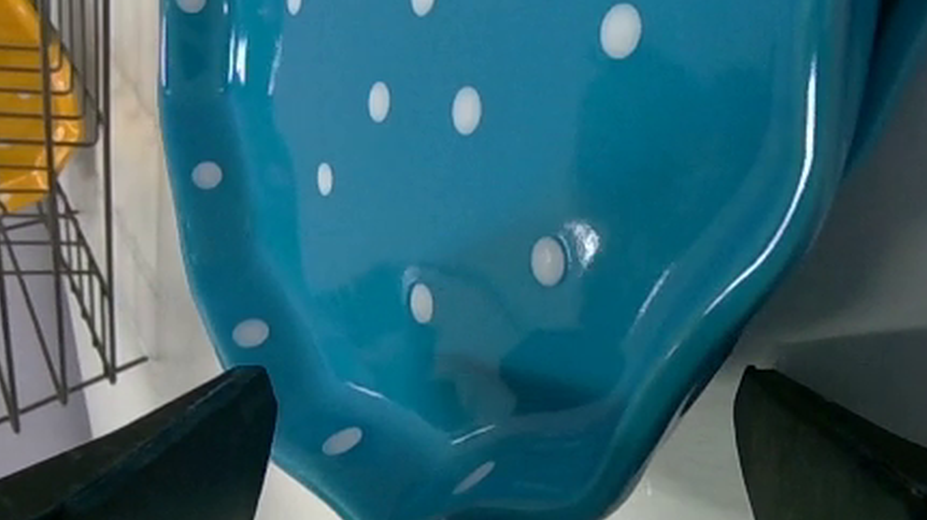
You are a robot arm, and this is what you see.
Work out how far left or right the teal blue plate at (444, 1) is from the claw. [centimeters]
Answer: left 1.1
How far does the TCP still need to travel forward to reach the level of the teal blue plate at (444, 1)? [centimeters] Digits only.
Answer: 5.7
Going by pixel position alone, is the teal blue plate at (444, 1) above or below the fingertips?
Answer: above
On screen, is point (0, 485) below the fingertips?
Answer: yes
